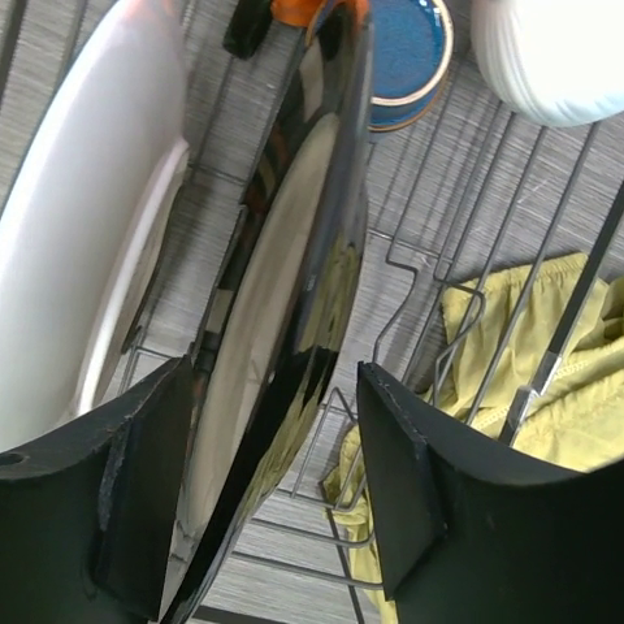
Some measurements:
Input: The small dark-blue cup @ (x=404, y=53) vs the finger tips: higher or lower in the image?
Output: higher
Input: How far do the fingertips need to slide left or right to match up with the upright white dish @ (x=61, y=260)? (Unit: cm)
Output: left 4.9
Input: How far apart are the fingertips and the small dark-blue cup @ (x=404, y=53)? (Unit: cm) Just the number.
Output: 14.0
